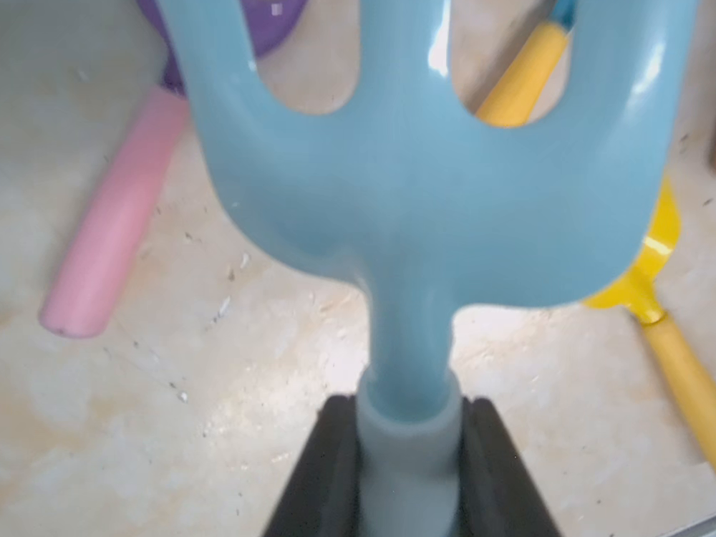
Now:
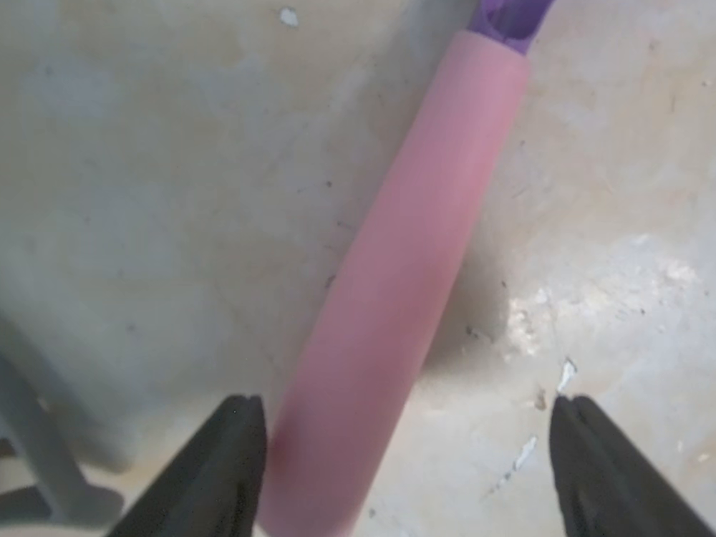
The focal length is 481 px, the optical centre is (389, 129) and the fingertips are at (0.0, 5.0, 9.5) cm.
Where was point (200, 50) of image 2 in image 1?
[36, 92]
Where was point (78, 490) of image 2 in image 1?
out of view
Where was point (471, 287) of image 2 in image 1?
[186, 212]
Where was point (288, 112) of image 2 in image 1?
[83, 121]
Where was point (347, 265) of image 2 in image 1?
[102, 190]
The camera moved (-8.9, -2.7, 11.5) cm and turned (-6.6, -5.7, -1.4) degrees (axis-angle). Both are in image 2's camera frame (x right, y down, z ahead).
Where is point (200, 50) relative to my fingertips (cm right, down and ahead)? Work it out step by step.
Same point in image 1: (36, 92)
Lens distortion: small
Without the rotation = (36, 92) rotated by (6.6, 5.7, 1.4) degrees = (102, 32)
Parallax in x = 102 - 200 = -98 px
Pixels from centre = 102 - 389 = -287 px
Depth = (focal length × move right - pixels from centre × move ahead) / parallax = (481 × (-8.9) - (-287) × 11.5) / (-98) = (-4280.9 - (-3300.5)) / (-98) = -980.4 / (-98) = 10.0 cm
Right of the camera ≈ -4.0 cm
Down from the camera ≈ -1.5 cm
Offset = (right, down, depth) - fingertips = (-4.0, -1.5, 10.0) - (0.0, 5.0, 9.5) = (-4.0, -6.5, 0.5) cm
Between the fingers? no
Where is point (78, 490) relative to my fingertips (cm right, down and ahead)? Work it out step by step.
Same point in image 1: out of view, so can't triangulate
Depth by eye ≈ 10.4 cm
Right of the camera ≈ -6.8 cm
Down from the camera ≈ 7.3 cm
Offset = (right, down, depth) - fingertips = (-6.8, 7.3, 10.4) - (0.0, 5.0, 9.5) = (-6.8, 2.3, 0.9) cm
Between the fingers? no
